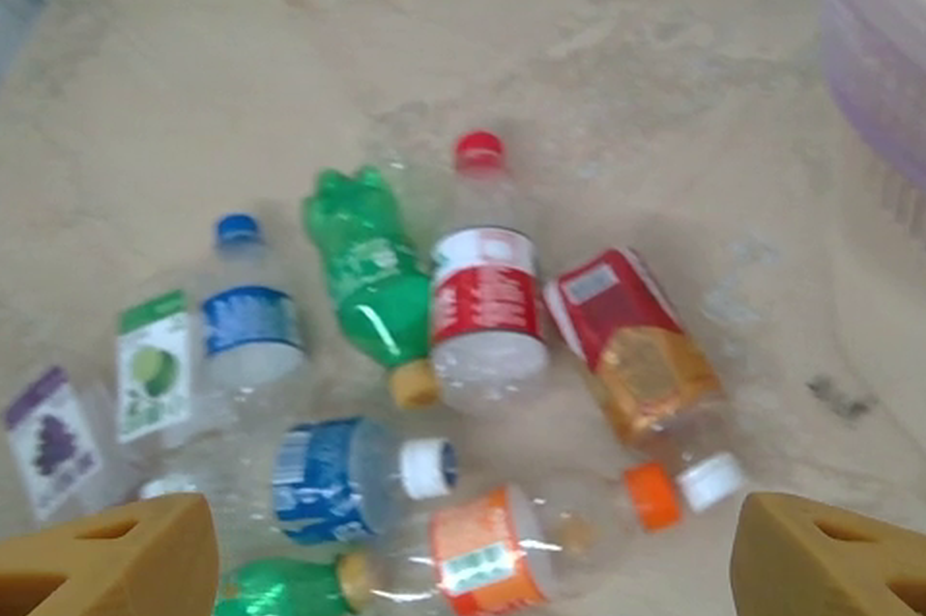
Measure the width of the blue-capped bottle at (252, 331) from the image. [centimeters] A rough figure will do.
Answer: Looks like 6 centimeters.
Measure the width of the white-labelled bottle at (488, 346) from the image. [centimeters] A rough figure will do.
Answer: Looks like 6 centimeters.
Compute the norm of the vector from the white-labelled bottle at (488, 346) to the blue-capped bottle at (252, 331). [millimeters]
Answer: I'd say 157 millimeters.
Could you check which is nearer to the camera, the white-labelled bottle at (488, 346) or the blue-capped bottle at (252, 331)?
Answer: The white-labelled bottle is the nearer one.
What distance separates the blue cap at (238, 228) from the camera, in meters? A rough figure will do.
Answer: Looks like 0.52 meters.
